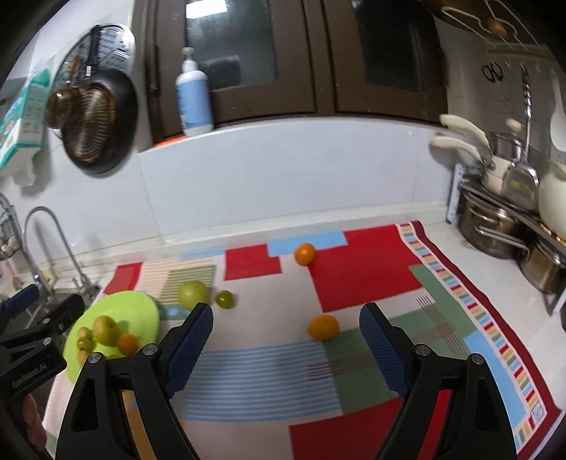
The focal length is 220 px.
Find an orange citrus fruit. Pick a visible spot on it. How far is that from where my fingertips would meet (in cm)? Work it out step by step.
Where the fingertips would meet: pixel (288, 303), depth ≈ 12.9 cm
Orange citrus fruit: pixel (305, 254), depth ≈ 37.9 cm
Forward = object depth − fingertip depth = 37.9 − 12.9 = 25.0 cm
Right of the fingertips ≈ 3.2 cm
Down from the fingertips ≈ -1.7 cm
Distance = √(forward² + right² + down²) = √(25.0² + 3.2² + (-1.7)²) = 25.3 cm
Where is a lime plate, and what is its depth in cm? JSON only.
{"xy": [134, 312], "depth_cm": 29.9}
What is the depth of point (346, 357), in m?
0.230
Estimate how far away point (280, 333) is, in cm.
27.3
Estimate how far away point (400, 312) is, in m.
0.274
